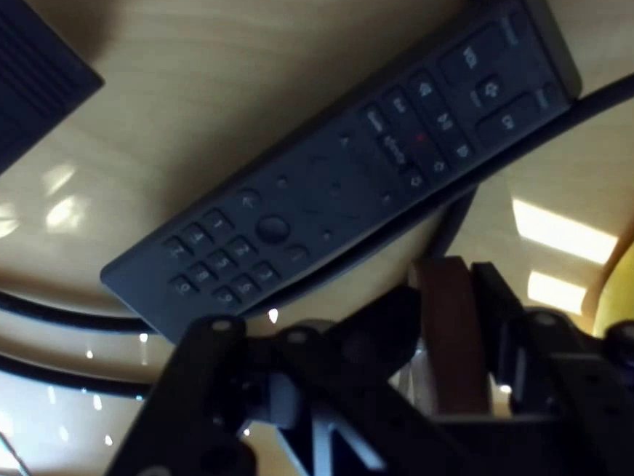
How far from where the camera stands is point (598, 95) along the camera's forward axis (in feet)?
0.55

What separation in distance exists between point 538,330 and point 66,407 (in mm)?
234

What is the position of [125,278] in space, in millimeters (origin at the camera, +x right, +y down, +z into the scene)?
(-68, 14, 194)

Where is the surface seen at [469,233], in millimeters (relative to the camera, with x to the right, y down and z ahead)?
(62, -2, 216)

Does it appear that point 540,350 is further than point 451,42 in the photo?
No

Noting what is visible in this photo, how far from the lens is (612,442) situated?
0.08 m

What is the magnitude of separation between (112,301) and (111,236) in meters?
0.03

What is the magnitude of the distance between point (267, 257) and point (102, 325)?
9.2cm

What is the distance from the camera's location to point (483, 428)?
0.09m

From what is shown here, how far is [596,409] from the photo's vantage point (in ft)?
0.29

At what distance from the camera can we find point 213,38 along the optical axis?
0.18m

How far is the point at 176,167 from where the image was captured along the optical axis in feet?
0.66

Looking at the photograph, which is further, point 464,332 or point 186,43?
point 186,43

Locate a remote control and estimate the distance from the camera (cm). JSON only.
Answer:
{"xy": [341, 167], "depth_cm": 17.2}

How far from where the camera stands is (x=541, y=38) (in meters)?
0.15

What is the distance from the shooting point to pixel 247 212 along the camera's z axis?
0.595ft

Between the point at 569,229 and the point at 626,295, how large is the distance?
0.113ft

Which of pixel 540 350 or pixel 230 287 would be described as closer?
pixel 540 350
